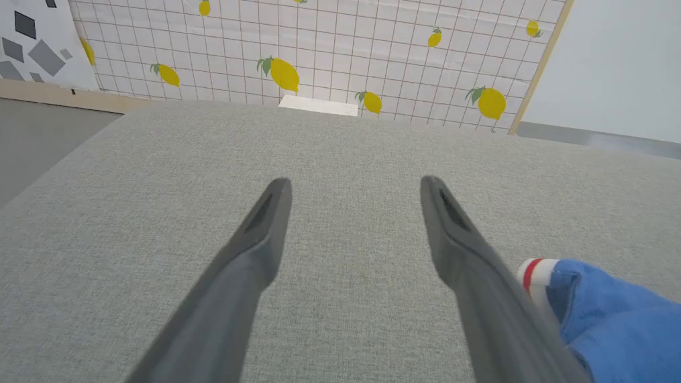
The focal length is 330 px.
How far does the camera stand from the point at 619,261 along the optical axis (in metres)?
0.269

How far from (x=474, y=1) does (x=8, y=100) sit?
1498mm

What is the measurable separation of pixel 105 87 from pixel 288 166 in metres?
0.983

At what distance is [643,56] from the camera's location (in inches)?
37.60

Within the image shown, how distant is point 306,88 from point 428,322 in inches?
32.29

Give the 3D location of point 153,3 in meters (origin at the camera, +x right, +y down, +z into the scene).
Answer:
(-0.487, -0.490, 0.802)

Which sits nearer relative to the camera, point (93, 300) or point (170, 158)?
point (93, 300)

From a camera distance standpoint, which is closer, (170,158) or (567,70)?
(170,158)

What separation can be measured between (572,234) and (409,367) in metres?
0.199

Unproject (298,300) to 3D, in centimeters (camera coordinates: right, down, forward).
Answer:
(-2.8, 7.2, 22.3)

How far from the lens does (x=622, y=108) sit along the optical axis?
107.1 centimetres

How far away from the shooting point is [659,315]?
17.9 cm

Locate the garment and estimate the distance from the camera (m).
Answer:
[666,343], 0.169 m

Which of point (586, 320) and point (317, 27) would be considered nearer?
point (586, 320)

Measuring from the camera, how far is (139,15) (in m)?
0.824

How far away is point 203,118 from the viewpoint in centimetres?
40.3

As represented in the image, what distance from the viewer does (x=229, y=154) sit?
1.119 ft

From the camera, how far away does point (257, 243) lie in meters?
0.087
